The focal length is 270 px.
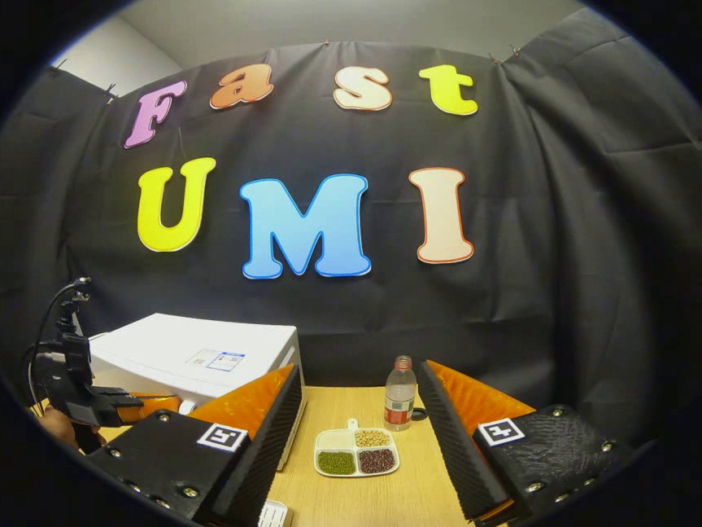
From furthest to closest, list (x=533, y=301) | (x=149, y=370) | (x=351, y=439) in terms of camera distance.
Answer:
1. (x=533, y=301)
2. (x=351, y=439)
3. (x=149, y=370)

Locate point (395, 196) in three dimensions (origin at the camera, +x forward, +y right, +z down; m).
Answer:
(0.680, 0.121, -0.204)

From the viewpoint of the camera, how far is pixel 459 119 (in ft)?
2.206

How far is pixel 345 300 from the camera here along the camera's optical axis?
68.4 cm

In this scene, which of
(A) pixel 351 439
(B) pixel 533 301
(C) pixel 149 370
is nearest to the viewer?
(C) pixel 149 370

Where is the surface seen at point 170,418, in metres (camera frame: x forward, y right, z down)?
(0.063, -0.069, 0.068)

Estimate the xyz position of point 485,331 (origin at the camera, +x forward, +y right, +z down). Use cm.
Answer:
(66.3, 38.8, 22.5)

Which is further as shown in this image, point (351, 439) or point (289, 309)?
point (289, 309)

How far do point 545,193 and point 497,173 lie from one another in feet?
0.598

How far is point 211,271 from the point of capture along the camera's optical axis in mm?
669

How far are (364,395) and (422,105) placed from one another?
3.203ft

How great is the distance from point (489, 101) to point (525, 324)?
2.875 feet

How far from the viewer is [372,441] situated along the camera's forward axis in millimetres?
395

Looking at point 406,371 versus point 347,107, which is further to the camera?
point 347,107

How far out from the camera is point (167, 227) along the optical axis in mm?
645

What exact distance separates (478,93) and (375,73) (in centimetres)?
38.4

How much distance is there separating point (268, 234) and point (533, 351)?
0.902 metres

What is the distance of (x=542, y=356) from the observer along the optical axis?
63.3 centimetres

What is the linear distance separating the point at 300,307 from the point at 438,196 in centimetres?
51.1

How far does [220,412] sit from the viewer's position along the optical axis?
8.6cm

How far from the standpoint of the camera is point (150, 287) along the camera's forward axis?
0.652m

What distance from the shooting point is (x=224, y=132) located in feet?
2.095

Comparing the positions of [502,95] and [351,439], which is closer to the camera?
[351,439]
